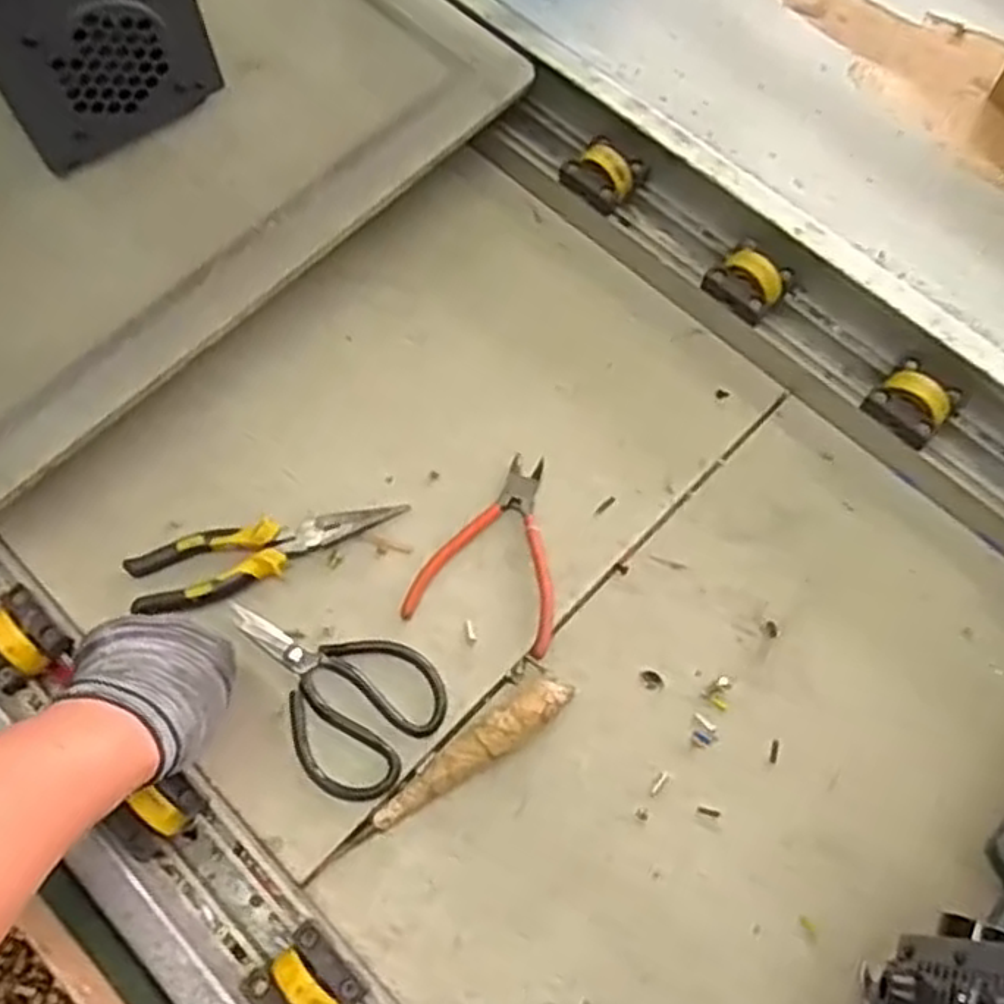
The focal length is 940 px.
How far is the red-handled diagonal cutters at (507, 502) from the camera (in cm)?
66.9
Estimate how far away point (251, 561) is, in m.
0.66
